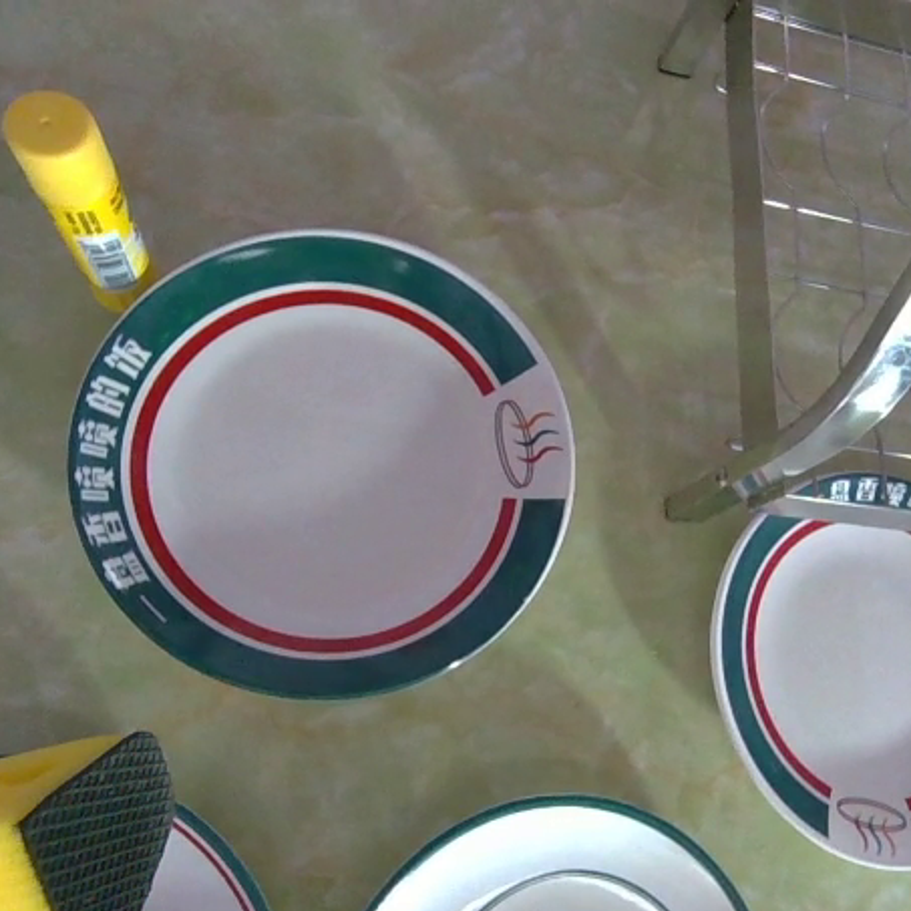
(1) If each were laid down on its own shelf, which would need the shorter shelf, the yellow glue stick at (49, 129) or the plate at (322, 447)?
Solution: the yellow glue stick
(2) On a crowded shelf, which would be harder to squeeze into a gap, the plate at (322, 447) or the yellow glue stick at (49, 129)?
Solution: the plate
